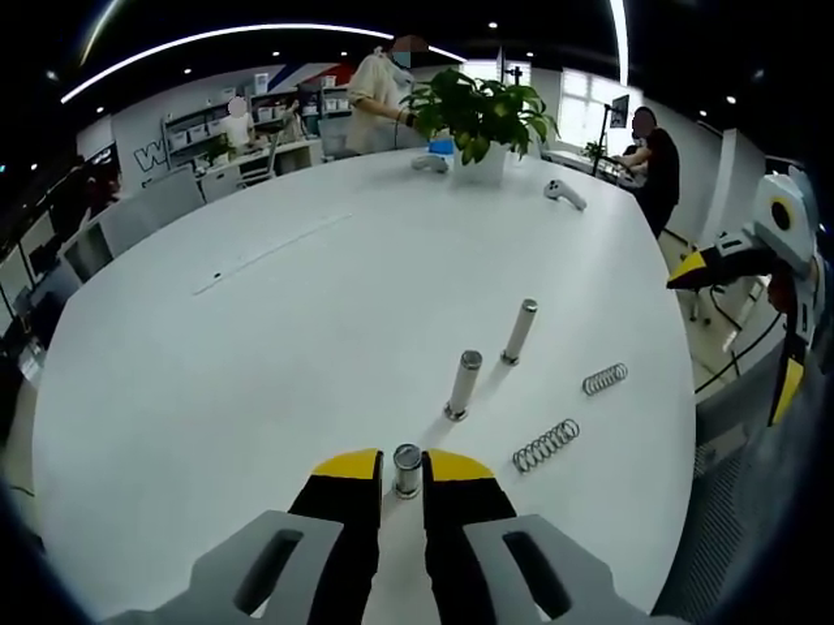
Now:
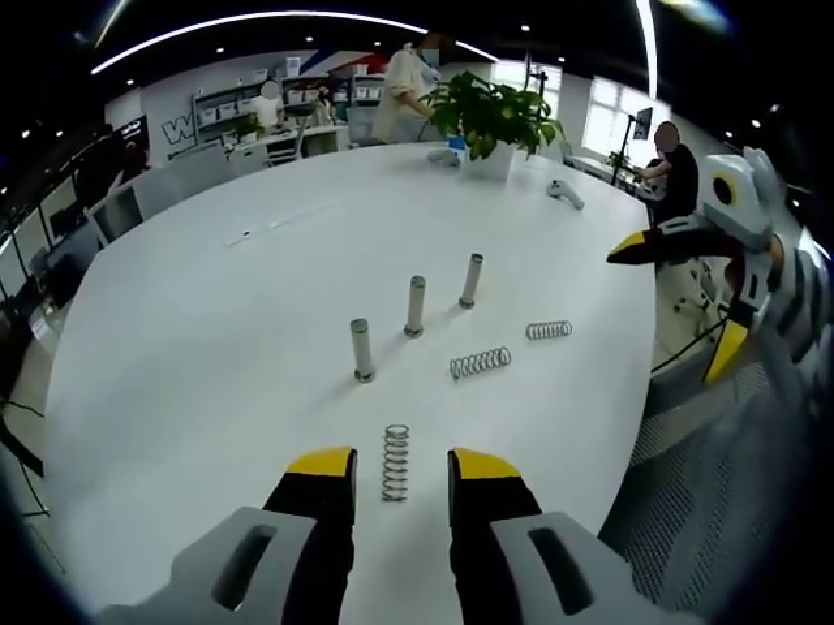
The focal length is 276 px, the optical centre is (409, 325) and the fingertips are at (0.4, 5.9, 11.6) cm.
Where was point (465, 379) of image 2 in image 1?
[534, 468]
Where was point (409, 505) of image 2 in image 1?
out of view
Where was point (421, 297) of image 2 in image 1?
[473, 378]
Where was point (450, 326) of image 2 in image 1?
[499, 392]
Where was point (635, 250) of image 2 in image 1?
[694, 274]
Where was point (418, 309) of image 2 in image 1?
[468, 389]
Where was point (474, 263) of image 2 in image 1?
[526, 312]
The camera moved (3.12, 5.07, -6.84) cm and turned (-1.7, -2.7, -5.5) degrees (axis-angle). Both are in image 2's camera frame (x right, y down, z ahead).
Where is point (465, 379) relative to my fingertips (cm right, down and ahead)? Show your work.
In image 1: (534, 468)
Lens distortion: too large to triangulate
Depth by eye ≈ 21.9 cm
Right of the camera ≈ 4.6 cm
Down from the camera ≈ 4.4 cm
From the fingertips = (right, down, depth) - fingertips = (4.6, 4.4, 21.9) - (0.4, 5.9, 11.6) = (4.2, -1.5, 10.3) cm
Between the fingers? no
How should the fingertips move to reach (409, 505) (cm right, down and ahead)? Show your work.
In image 1: out of view, so can't triangulate
Depth by eye ≈ 14.7 cm
Right of the camera ≈ 0.0 cm
Down from the camera ≈ 11.4 cm
From the fingertips = (right, down, depth) - fingertips = (0.0, 11.4, 14.7) - (0.4, 5.9, 11.6) = (-0.4, 5.5, 3.1) cm
Between the fingers? no
